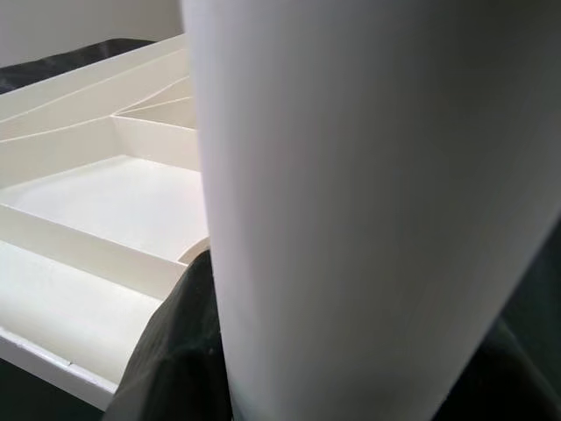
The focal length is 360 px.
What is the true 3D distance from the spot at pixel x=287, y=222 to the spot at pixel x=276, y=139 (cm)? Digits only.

1.2

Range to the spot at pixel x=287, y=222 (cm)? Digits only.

5.4

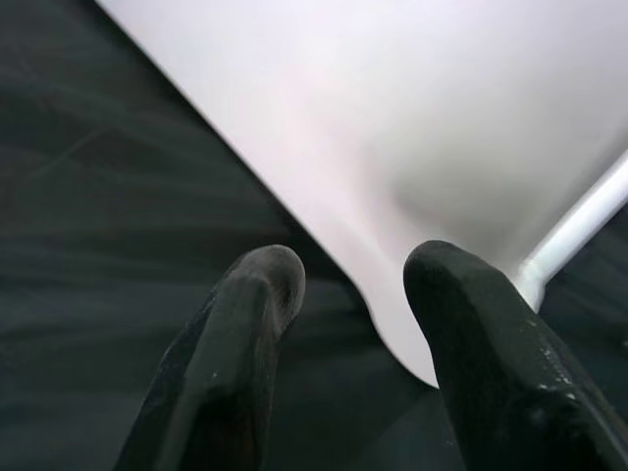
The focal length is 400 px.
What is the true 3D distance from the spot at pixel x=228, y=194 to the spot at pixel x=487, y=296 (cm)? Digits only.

17.6

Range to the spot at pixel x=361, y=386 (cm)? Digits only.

17.3

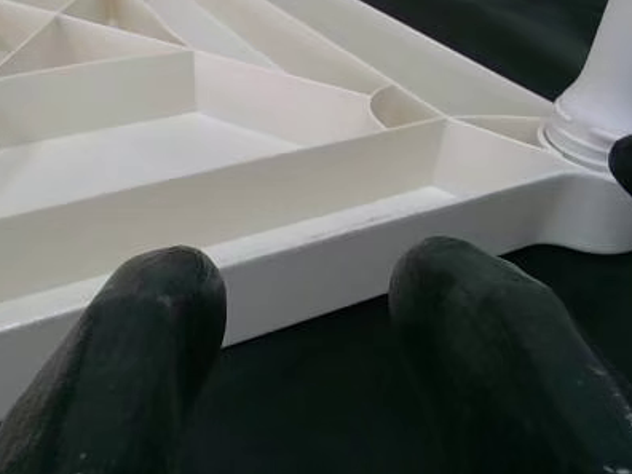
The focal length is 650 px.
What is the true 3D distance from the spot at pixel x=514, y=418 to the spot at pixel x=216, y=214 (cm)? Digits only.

17.2

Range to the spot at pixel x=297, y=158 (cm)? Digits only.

24.0

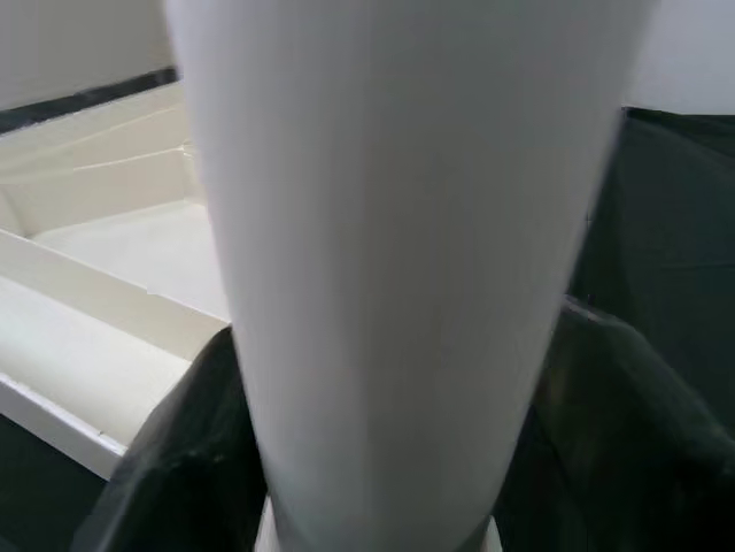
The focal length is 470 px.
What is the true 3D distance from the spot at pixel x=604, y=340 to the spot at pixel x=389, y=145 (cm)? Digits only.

4.5

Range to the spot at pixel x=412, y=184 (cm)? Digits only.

4.6

